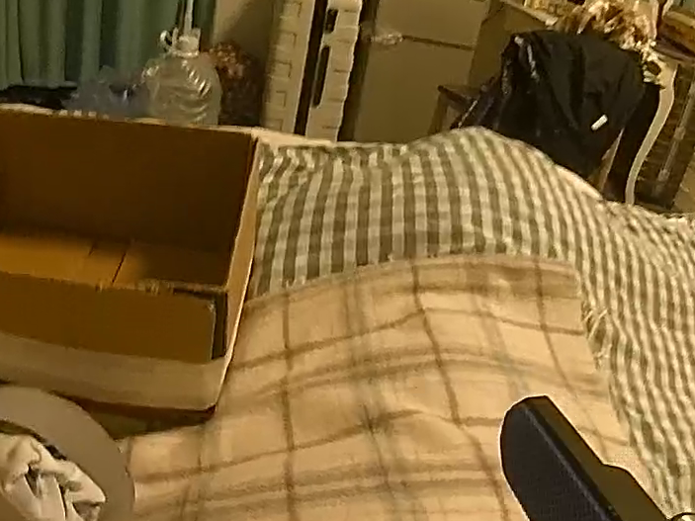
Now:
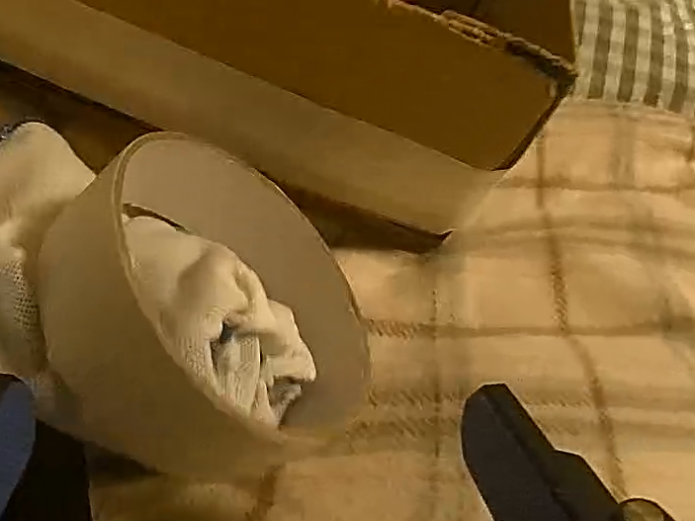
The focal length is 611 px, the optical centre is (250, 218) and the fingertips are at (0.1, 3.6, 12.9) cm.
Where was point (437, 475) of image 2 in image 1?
out of view
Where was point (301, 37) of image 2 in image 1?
[67, 316]
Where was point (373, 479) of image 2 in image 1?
out of view
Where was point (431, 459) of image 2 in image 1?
out of view
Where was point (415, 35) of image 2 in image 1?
[127, 300]
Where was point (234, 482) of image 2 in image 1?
out of view
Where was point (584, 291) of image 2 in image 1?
[304, 419]
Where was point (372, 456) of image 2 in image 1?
out of view
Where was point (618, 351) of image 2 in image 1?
[322, 452]
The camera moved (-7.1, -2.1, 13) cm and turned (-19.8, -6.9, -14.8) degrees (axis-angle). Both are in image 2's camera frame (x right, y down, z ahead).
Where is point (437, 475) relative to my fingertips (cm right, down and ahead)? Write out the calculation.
Same point in image 1: out of view, so can't triangulate
Estimated depth ≈ 14.1 cm
Right of the camera ≈ 4.8 cm
Down from the camera ≈ 6.6 cm
From the fingertips = (right, down, depth) − fingertips = (4.8, 6.6, 14.1) − (0.1, 3.6, 12.9) = (4.7, 3.0, 1.2) cm
Would the fingertips close on that exact spot? no
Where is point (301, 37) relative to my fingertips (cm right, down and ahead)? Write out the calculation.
Same point in image 1: (67, 316)
Lens distortion: too large to triangulate
Estimated depth ≈ 18.1 cm
Right of the camera = (x − centre x) × depth / focal length = (301 − 250) × 18.1 / 611 = 1.5 cm
Down from the camera = (y − centre y) × depth / focal length = (37 − 218) × 18.1 / 611 = -5.4 cm
From the fingertips = (right, down, depth) − fingertips = (1.5, -5.4, 18.1) − (0.1, 3.6, 12.9) = (1.4, -9.0, 5.2) cm
Would the fingertips close on that exact spot? no
